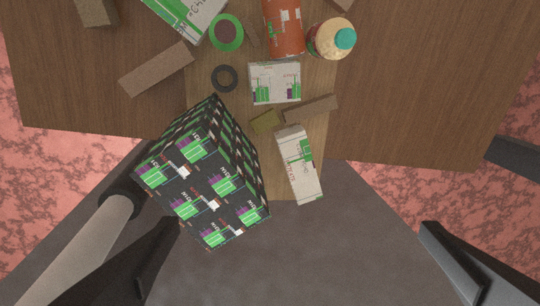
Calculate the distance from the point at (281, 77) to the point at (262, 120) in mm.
124 mm.
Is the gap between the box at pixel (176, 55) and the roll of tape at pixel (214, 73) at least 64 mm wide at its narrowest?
No.
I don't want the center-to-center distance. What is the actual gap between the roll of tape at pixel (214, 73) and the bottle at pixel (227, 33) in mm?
26 mm.
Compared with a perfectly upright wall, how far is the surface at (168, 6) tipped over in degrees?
90 deg.
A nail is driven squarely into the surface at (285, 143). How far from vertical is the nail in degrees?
0 deg.
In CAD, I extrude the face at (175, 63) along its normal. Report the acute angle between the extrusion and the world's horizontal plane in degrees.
90 deg.
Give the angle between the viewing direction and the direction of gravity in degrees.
24 deg.
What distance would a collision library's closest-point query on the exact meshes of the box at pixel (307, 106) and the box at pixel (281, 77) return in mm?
28 mm.
